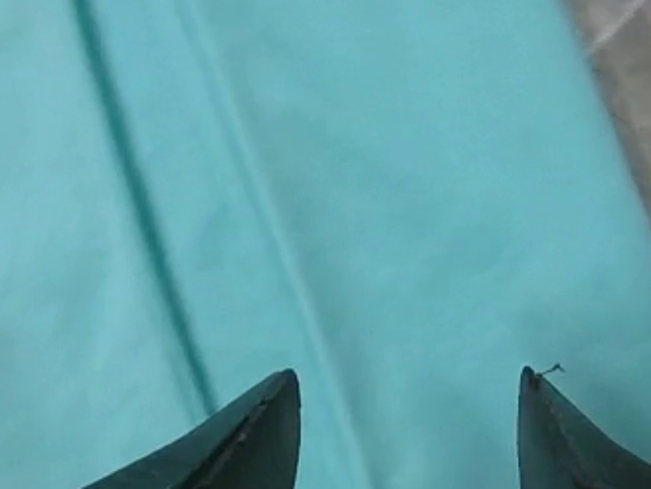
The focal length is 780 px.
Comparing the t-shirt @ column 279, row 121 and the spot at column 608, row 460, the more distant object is the t-shirt @ column 279, row 121.
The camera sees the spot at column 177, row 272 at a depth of 24.8 cm.
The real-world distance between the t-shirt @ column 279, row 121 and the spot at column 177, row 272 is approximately 5.7 cm.
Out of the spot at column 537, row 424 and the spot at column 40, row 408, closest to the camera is the spot at column 537, row 424.
